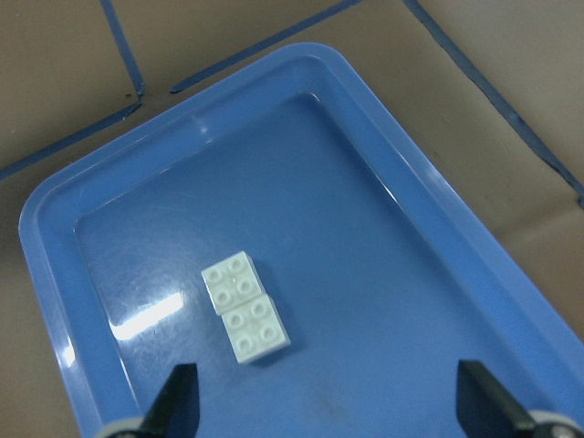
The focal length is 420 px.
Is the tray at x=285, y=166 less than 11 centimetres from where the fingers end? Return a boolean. false
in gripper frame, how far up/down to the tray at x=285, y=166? 7.9 centimetres up
